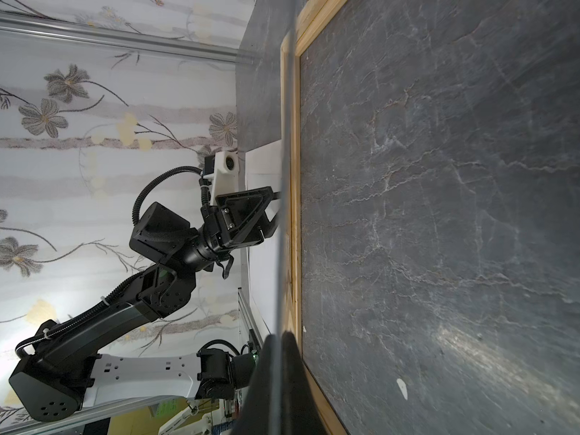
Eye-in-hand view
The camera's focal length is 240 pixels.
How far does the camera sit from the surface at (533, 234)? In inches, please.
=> Somewhere near 4.4 in.
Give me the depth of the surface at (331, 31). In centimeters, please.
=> Depth: 24.3 cm.
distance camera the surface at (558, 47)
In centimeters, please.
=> Somewhere near 10.0 cm.
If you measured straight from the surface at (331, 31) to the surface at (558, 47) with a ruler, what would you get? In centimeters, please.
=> Around 19.3 cm.
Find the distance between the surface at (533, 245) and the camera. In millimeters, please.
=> The depth is 113 mm.
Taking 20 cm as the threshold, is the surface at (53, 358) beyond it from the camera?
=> Yes.
